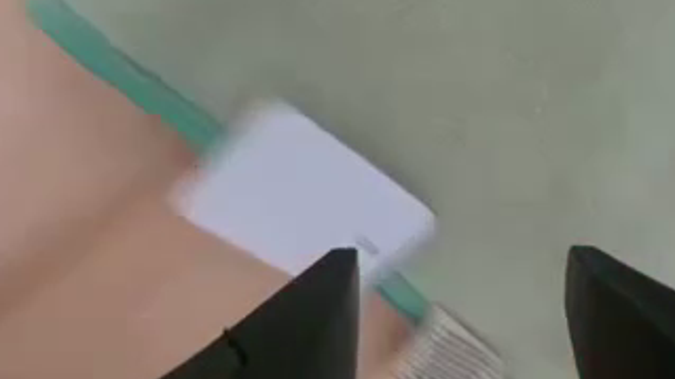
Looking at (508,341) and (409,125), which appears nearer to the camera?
(409,125)

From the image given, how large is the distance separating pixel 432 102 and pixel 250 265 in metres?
0.057

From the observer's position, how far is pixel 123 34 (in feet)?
0.466

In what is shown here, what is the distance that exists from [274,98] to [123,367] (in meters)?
0.075

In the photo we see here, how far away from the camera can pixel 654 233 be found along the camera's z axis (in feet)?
0.582

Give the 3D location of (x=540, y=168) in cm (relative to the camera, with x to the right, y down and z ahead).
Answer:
(5.1, -0.5, 16.6)

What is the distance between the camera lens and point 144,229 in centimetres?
15.9

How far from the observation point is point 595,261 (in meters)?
0.096

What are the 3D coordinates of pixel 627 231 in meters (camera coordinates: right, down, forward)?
(0.077, 0.011, 0.176)

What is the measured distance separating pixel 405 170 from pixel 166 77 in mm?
57

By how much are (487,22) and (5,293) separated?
4.86 inches

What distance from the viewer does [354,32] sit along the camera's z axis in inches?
5.82

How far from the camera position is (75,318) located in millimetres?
165

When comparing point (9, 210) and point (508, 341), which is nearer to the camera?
point (9, 210)

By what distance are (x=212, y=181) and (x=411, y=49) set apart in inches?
2.04

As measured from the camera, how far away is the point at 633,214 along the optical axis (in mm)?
174

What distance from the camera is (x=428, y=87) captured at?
15.4 centimetres

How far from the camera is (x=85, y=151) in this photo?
0.493 ft

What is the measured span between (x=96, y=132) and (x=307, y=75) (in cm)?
4.6

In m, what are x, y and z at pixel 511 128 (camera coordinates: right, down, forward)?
(0.042, -0.015, 0.161)
